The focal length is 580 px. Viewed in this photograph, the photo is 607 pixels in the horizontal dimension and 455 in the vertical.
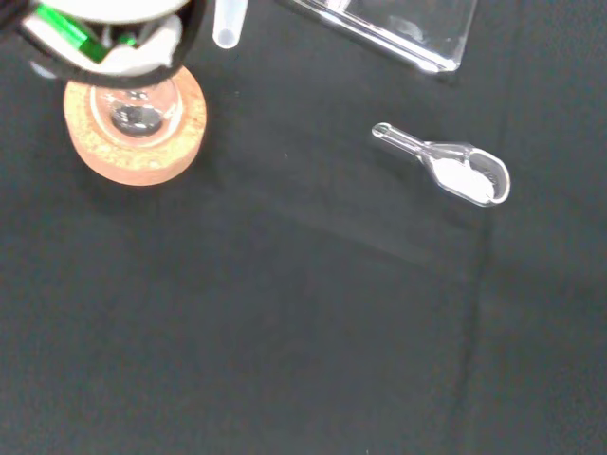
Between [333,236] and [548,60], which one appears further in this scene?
[548,60]

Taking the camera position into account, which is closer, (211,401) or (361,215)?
(211,401)

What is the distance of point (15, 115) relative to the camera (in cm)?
34.6

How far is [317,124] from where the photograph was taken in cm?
40.4

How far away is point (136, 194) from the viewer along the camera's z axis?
0.355m

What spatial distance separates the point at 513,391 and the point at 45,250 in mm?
312

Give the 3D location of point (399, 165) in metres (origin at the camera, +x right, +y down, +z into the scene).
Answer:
(0.067, -0.045, 0.415)

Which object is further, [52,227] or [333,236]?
[333,236]

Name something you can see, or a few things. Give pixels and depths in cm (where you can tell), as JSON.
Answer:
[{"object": "cork ring", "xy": [142, 163]}, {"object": "small round-bottom flask", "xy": [137, 105], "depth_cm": 32.5}]

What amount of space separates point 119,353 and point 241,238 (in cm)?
9.8

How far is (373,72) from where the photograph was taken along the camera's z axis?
0.428m

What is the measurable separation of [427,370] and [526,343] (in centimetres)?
8.0

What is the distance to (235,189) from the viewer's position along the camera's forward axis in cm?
37.5

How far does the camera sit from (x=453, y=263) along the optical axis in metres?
0.408

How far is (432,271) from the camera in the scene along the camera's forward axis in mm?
401

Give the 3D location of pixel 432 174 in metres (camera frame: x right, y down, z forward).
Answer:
(0.091, -0.039, 0.419)

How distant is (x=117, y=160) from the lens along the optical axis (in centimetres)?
33.0

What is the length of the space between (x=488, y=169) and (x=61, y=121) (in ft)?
0.947
